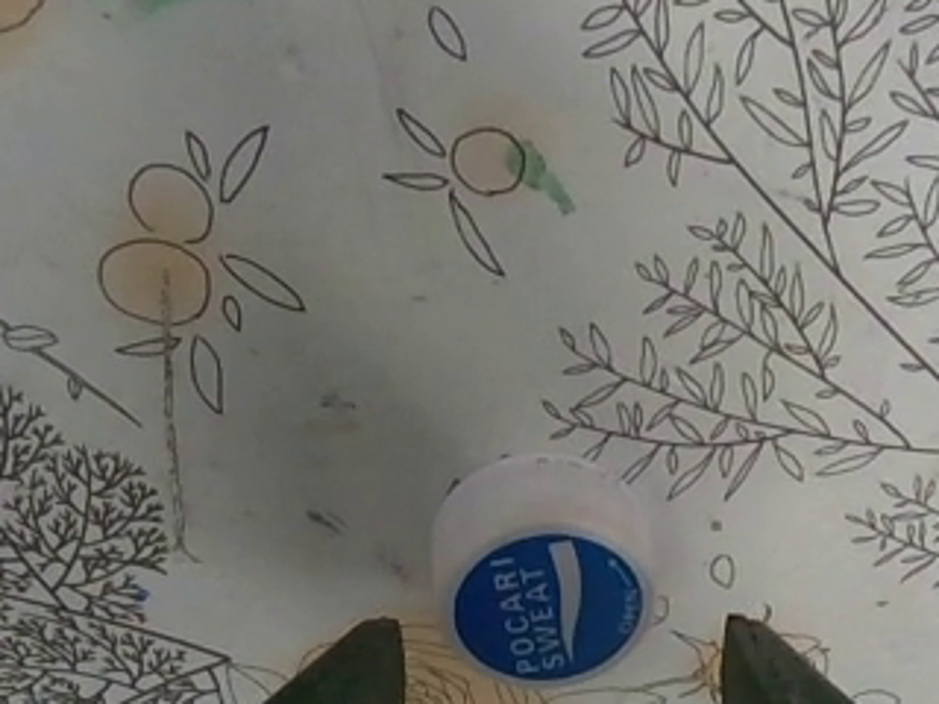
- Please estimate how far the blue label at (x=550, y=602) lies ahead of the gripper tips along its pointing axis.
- Approx. 0.5 centimeters.
